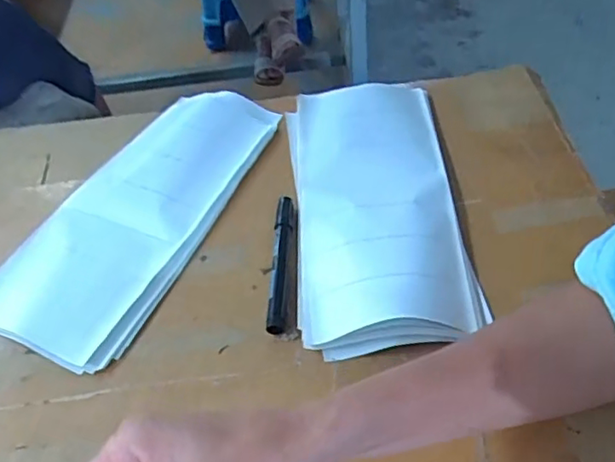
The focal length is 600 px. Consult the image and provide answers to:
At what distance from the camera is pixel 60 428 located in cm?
41.1

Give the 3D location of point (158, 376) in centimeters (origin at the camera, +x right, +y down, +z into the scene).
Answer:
(-10.9, 10.6, 43.4)

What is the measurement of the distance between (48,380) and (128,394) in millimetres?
64

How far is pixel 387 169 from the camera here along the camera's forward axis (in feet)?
1.779

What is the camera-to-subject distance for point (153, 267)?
1.647ft

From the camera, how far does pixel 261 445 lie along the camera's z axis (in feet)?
0.892

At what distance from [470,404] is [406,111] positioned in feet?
1.165

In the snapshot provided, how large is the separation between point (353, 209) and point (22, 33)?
104.3cm

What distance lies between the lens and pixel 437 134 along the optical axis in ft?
1.925

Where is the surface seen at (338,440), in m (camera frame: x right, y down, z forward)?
(0.015, 0.103, 0.288)

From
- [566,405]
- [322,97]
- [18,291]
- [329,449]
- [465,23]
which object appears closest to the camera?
[329,449]

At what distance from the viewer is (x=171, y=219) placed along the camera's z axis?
0.532 metres

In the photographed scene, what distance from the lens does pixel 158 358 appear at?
0.446 m

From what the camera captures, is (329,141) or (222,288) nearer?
(222,288)

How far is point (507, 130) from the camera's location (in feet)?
1.905

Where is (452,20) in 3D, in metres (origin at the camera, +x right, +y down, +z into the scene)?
(0.589, -0.852, 2.462)

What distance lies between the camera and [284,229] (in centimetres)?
50.4

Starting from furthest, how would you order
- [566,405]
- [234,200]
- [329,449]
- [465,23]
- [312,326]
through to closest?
[465,23] > [234,200] > [312,326] > [566,405] > [329,449]

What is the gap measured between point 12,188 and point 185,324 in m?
0.257

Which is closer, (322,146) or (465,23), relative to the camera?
(322,146)

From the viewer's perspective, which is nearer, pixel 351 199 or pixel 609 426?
pixel 609 426

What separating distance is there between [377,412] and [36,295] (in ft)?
1.031

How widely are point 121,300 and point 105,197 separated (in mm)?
115
